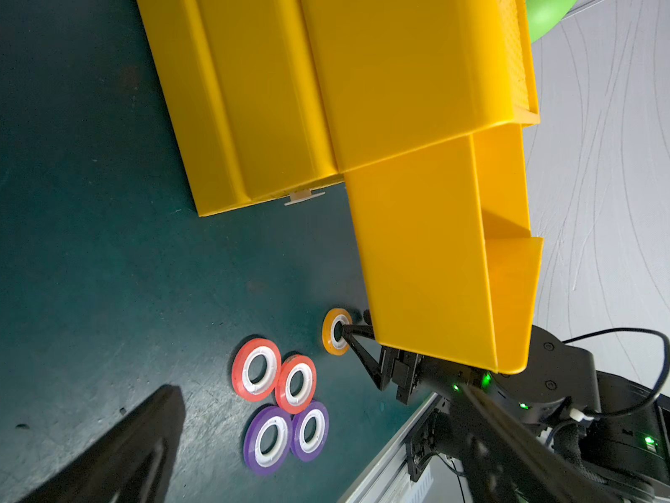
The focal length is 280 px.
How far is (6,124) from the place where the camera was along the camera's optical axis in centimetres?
14.6

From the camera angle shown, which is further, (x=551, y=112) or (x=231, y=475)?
(x=551, y=112)

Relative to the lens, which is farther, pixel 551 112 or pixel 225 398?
pixel 551 112

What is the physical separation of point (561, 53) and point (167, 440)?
87.8 cm

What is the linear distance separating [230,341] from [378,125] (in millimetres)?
209

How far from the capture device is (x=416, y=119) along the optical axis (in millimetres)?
109

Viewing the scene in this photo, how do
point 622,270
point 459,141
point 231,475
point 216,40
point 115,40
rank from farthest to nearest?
point 622,270, point 231,475, point 115,40, point 216,40, point 459,141

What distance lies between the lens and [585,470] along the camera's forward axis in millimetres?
222

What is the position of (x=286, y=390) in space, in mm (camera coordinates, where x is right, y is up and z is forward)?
(-49, -129, 282)

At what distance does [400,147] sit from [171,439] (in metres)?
0.13

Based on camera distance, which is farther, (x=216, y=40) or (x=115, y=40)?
(x=115, y=40)

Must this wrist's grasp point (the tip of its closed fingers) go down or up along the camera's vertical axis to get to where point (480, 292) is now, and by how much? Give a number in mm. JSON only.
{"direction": "up", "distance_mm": 33}

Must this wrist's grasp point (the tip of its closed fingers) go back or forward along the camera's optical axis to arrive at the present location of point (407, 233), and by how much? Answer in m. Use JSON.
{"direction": "forward", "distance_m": 0.034}

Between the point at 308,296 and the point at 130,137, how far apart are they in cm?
21.6

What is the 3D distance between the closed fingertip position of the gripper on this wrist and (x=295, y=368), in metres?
0.21

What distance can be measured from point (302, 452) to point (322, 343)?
104mm

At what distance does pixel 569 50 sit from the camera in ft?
2.00

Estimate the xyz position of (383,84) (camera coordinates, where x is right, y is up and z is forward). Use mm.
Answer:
(19, 63, 113)

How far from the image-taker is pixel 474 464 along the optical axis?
3.48 inches

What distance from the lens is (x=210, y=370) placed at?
23.1 cm

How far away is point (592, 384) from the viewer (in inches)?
8.73

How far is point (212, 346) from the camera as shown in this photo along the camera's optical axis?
23.2 cm

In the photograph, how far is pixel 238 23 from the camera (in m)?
0.15

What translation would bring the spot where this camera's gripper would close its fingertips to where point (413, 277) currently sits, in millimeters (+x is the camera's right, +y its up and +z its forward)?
(42, 37, 39)

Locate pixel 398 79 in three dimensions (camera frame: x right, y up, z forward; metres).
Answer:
(0.024, 0.063, 0.109)

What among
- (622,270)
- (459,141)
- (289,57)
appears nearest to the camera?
(459,141)

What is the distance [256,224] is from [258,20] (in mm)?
165
